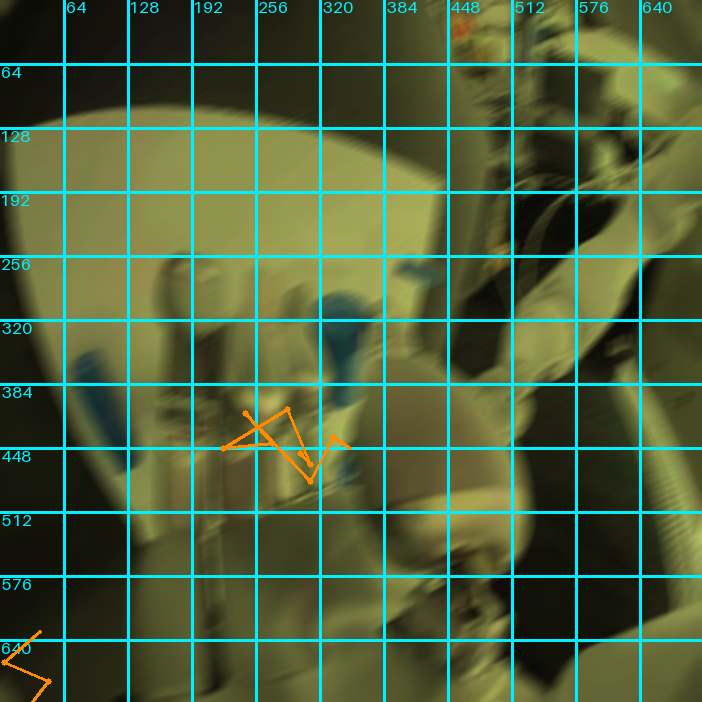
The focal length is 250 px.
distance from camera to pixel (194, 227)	9.7 cm.
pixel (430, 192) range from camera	27.8 cm.
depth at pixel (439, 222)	33.2 cm.
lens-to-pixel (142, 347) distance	9.4 cm.
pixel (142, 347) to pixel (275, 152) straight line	10.6 cm.
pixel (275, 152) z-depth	11.5 cm.
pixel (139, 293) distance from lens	8.5 cm.
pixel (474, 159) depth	38.3 cm.
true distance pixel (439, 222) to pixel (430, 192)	6.3 cm.
